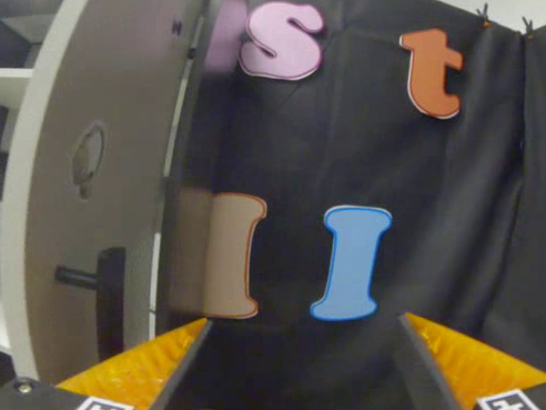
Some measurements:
Query: is pixel (356, 22) further away than 60 centimetres from cam
Answer yes or no.
Result: yes
Query: Pick the farther one: pixel (37, 76) or pixel (81, 335).
Result: pixel (81, 335)
Query: How much farther into the scene does pixel (452, 321) lie than pixel (498, 392)? Roughly is fine. Don't use digits.
Result: seventy-two centimetres
Query: Would you say pixel (381, 280) sits under 180 centimetres away from the camera? Answer yes or no.
Result: yes
Query: Tell me the distance from the camera to pixel (235, 286). Roughly is fine. Don't use digits.
Result: seventy-five centimetres
Query: How far are pixel (356, 22) and pixel (452, 321) from each other? Roughly is fine. Don't use digits.
Result: eighty-nine centimetres
Query: How far apart, point to point, are pixel (37, 76) and pixel (498, 392)? Roughly is fine. Don't use digits.
Result: twenty-two centimetres
